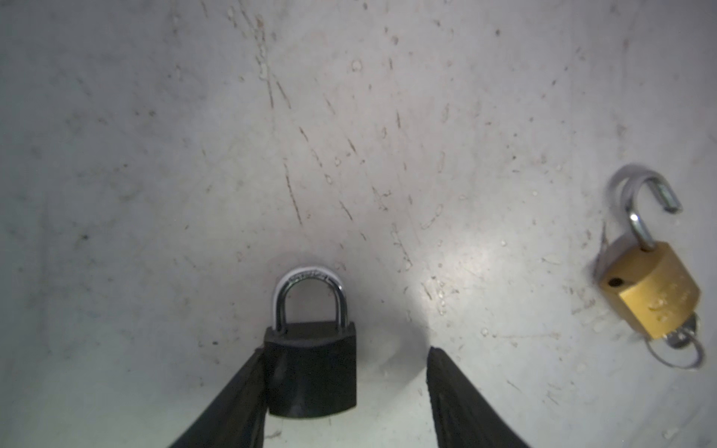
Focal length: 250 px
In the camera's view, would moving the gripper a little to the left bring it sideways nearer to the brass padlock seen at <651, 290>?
no
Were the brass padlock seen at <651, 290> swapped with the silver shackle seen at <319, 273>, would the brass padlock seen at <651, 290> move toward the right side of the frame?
no
